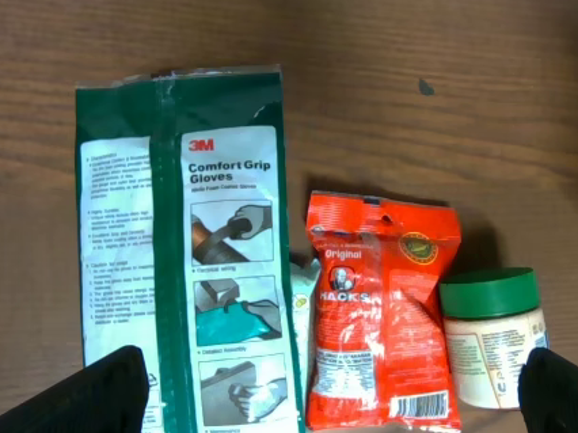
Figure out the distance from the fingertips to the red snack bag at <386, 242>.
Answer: 21.1 centimetres
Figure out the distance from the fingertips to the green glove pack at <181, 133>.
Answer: 22.5 centimetres
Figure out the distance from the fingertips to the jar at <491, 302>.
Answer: 21.4 centimetres
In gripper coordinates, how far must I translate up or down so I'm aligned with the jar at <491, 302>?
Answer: down by 10.1 centimetres
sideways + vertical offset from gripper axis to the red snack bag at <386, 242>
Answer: right by 3.8 centimetres / down by 7.7 centimetres
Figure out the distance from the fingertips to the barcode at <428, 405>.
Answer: 23.4 centimetres
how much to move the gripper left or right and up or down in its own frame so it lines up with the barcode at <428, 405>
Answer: right by 6.7 centimetres / down by 17.4 centimetres
